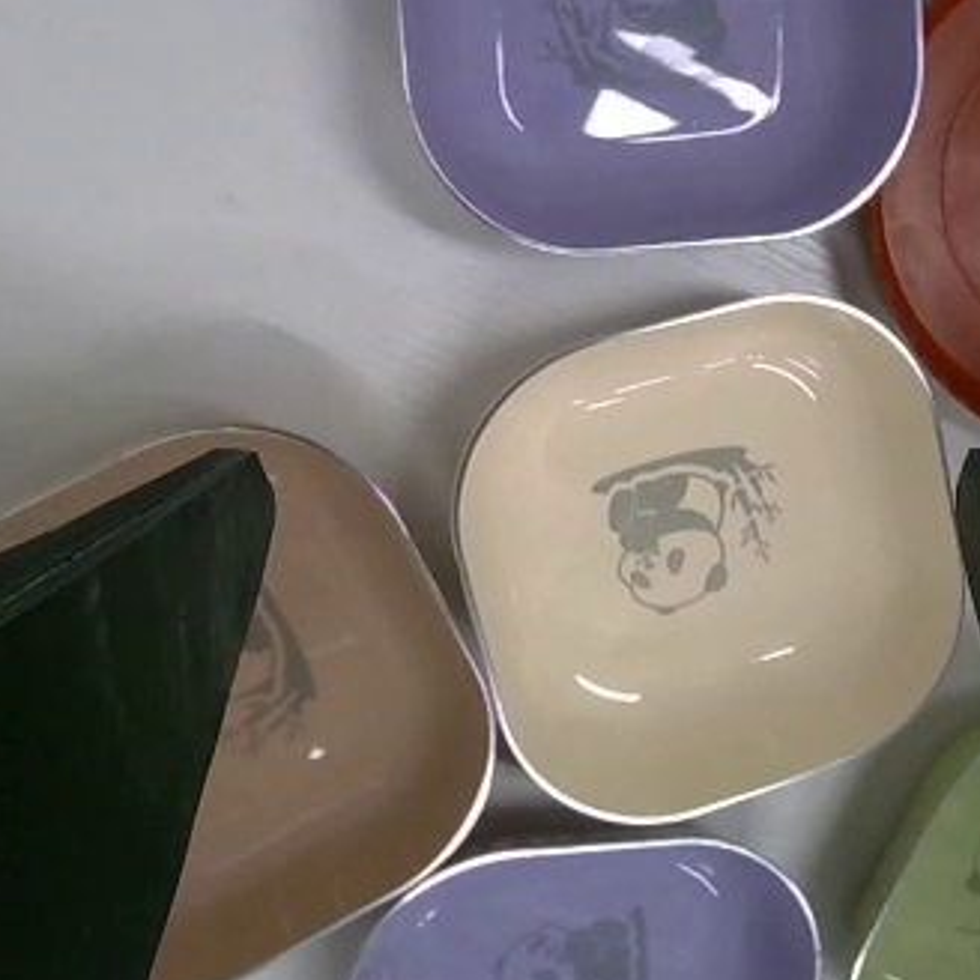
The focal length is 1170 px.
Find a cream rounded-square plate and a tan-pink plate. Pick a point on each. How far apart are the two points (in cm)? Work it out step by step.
Cream rounded-square plate: at (709, 539), depth ≈ 36.3 cm
Tan-pink plate: at (351, 775), depth ≈ 34.2 cm
Difference in the image plane ≈ 12.5 cm
Depth difference = 36.3 - 34.2 = 2.1 cm
Straight-line distance = √(difference in the image plane² + depth difference²) = √(12.5² + 2.1²) = 12.7 cm
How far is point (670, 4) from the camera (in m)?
0.339
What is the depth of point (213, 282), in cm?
31.9
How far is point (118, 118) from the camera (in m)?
0.308
